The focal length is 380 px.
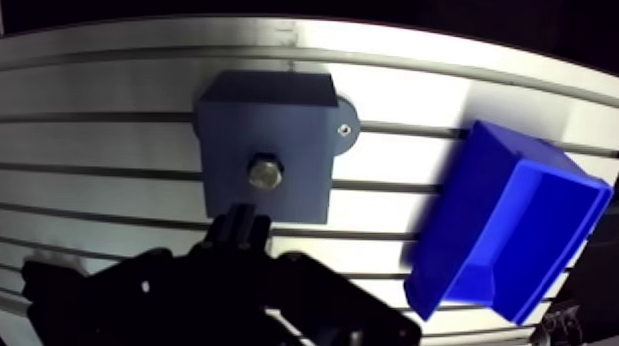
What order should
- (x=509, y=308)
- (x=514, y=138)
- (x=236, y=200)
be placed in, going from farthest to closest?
1. (x=509, y=308)
2. (x=514, y=138)
3. (x=236, y=200)

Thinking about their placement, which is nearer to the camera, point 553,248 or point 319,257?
point 553,248

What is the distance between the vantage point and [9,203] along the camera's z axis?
30.9cm

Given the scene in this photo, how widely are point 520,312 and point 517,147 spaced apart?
0.515ft

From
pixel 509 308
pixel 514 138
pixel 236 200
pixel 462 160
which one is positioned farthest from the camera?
pixel 509 308

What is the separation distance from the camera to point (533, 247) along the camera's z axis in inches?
11.29

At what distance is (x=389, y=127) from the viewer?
0.280 metres

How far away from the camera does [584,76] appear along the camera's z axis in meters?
0.245

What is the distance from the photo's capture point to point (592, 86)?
248mm

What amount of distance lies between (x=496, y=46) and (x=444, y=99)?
2.25 inches

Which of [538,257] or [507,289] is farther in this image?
[507,289]

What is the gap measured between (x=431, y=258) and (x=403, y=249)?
1.62 inches

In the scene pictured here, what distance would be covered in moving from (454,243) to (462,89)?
0.112 metres

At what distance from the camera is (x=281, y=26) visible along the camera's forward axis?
23.7 centimetres

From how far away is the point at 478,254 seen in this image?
334mm

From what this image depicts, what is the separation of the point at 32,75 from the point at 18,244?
216 millimetres

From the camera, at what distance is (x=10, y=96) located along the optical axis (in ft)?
0.828

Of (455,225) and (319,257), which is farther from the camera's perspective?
(319,257)

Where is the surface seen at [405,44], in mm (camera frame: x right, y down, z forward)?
(65, -87, 242)

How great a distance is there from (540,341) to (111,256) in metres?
0.543

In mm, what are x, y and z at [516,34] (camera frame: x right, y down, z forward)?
(694, -472, 1086)

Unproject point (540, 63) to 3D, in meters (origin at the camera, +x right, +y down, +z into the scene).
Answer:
(0.175, -0.085, 0.243)

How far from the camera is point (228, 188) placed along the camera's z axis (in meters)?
0.214
